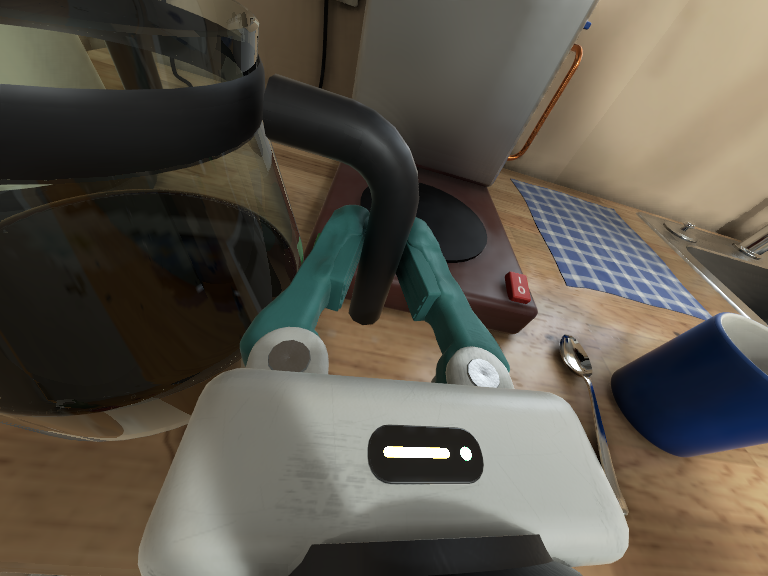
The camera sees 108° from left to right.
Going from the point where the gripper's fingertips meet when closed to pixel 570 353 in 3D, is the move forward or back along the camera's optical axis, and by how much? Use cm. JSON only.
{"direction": "forward", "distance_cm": 14.8}

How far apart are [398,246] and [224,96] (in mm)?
61

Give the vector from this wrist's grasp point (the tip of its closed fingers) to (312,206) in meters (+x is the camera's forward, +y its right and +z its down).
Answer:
(0.205, -0.082, -0.072)

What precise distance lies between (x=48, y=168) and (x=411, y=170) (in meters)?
0.075

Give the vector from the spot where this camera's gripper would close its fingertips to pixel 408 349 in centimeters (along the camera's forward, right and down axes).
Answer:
(10.7, 2.2, 7.5)

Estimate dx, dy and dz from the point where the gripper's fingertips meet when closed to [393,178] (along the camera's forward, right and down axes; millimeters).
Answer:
(-41, 5, -7)

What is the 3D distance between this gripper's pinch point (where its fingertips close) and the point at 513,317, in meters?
0.177

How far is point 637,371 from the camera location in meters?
0.234

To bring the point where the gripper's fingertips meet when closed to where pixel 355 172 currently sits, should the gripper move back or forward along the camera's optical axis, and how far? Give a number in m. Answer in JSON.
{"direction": "forward", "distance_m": 0.202}

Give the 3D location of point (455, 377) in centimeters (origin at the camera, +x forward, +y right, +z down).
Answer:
(7.2, 1.9, 2.3)

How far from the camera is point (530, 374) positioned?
0.797ft

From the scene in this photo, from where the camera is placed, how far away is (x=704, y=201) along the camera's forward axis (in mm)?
619

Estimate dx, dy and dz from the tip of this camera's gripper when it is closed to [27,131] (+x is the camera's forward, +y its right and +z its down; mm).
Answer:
(-77, -55, -1)

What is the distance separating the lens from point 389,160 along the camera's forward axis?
0.076 metres

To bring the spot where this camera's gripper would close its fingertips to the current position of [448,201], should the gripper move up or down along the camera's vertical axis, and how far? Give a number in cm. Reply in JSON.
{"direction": "up", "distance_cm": 7.8}

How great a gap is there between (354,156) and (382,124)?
1.1cm

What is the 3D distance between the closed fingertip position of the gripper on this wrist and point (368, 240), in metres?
0.023

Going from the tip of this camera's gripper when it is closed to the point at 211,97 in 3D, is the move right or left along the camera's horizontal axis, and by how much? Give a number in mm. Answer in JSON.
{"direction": "left", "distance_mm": 35}

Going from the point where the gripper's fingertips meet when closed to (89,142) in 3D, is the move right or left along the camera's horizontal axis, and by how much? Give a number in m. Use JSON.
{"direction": "left", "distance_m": 0.050}

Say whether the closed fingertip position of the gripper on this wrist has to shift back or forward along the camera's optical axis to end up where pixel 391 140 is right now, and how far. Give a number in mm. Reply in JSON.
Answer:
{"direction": "back", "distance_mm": 46}
